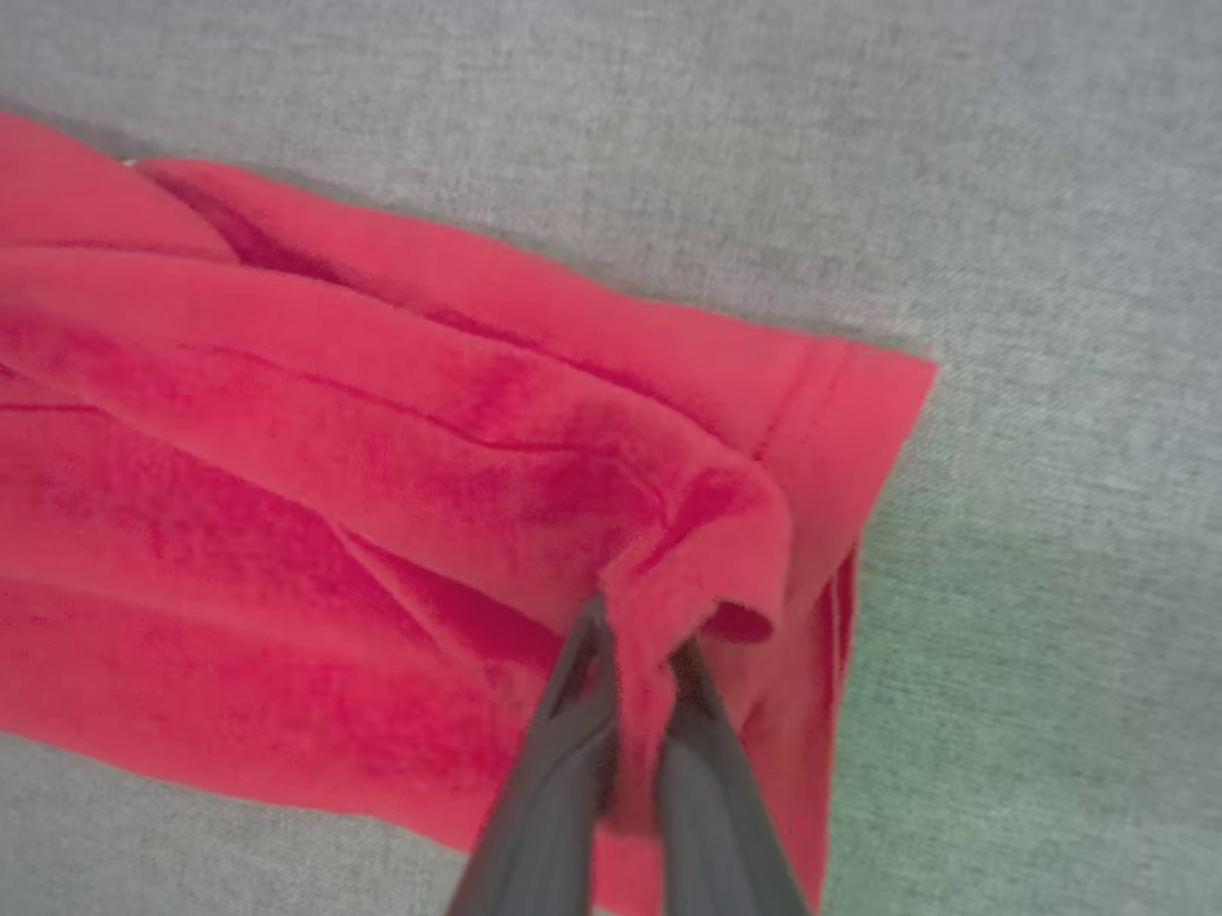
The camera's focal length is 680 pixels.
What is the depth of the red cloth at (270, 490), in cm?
13.4
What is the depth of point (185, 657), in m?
0.134
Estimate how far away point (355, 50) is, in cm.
13.7
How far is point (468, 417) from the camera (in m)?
0.115
